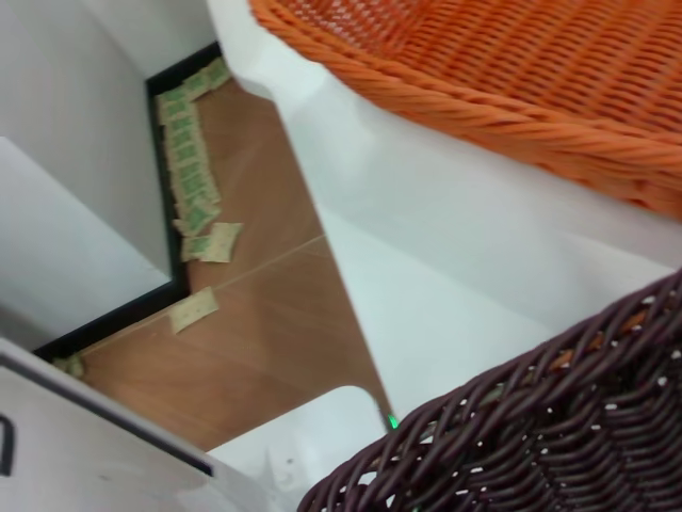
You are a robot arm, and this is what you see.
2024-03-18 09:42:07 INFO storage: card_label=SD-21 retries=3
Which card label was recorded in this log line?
The recorded card label is SD-21.
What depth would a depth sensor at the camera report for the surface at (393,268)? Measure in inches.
around 13.1in
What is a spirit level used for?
Checking whether a surface is level or plumb.
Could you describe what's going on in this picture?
The view looks down past white surfaces towards a brown floor, with an orange woven basket at the top right and a dark brown one at the bottom right. On the floor, a row of pale rectangular pieces with greenish markings lies along a black edging strip.
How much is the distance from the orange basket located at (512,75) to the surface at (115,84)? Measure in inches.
around 62.0in
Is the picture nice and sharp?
No, it looks rather soft and blurry, especially around the floor.
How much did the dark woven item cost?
The photo can't tell me that.
